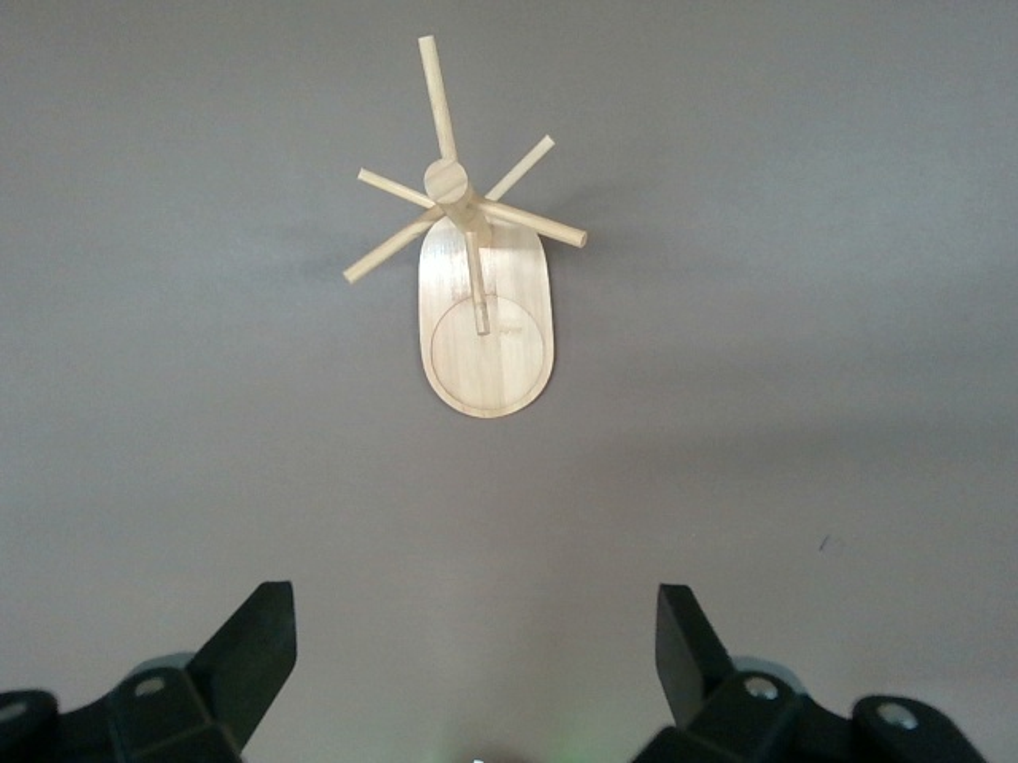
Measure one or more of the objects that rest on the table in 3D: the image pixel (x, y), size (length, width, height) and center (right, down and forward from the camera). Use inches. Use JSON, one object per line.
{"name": "wooden mug rack", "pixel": [485, 310], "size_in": [8.7, 8.3, 11.2], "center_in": [-1.1, -2.9, 19.6]}

